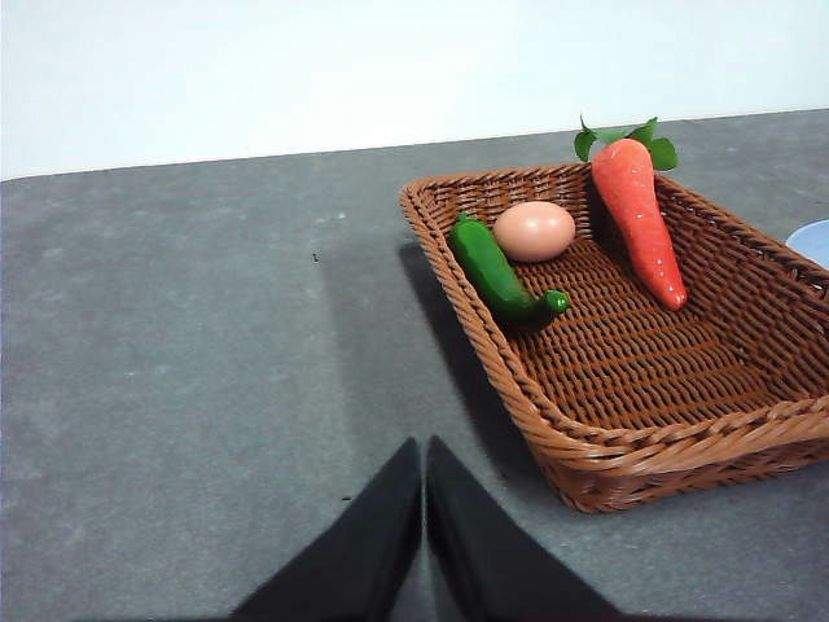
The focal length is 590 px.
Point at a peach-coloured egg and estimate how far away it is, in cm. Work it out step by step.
Location: (533, 231)
Edge pixels: (521, 202), (549, 259)
Apparent size = √((549 - 521)² + (259 - 202)²) = 64 px
Actual size ≈ 4.6 cm
Distance = focal length · actual size / apparent size = 590 · 4.6 / 64 = 42.4 cm
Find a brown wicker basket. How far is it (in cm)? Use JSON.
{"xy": [674, 377], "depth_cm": 31.5}
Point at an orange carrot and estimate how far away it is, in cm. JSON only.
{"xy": [641, 214], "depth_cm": 39.8}
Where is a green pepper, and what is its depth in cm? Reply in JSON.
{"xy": [500, 272], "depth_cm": 36.6}
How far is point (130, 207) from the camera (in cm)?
57.7
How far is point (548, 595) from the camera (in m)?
0.07
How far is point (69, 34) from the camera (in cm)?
61.3
